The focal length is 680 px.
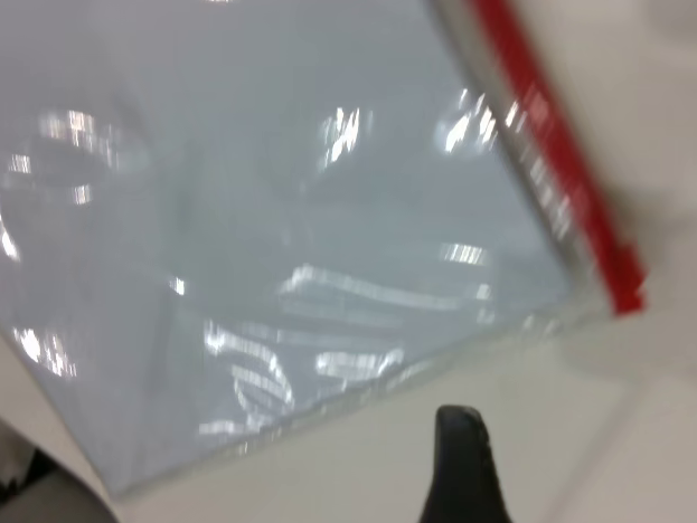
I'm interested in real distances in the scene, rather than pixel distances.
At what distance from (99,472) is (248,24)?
0.206 m

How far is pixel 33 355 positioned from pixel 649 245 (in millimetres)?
245

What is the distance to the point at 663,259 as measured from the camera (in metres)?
0.193

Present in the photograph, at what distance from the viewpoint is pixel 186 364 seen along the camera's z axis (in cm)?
26.5

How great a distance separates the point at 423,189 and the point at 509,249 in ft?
0.105

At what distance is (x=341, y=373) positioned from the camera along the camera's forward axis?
242 mm

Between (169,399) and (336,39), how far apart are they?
0.156 meters

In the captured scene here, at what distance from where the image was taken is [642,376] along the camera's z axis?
20.6 cm

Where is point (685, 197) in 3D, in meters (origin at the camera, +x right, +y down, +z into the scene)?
(0.091, -0.017, 0.185)

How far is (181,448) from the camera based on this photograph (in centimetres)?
28.0

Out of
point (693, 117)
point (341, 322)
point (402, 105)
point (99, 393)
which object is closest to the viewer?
point (693, 117)

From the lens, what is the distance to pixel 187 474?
284 mm

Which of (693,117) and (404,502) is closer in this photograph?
(693,117)

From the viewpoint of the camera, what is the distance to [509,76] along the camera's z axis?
0.622ft

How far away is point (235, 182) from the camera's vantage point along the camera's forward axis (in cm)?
23.1

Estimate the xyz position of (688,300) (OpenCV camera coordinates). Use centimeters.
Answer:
(9.6, 1.1, 19.4)

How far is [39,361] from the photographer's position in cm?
29.2

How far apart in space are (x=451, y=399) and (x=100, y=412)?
0.153 meters

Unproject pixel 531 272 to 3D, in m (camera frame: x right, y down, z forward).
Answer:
(0.055, 0.003, 0.206)

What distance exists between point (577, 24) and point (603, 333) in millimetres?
89

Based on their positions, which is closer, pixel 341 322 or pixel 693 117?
pixel 693 117

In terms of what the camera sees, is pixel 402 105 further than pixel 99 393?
No

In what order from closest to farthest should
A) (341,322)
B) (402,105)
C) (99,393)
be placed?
(402,105)
(341,322)
(99,393)
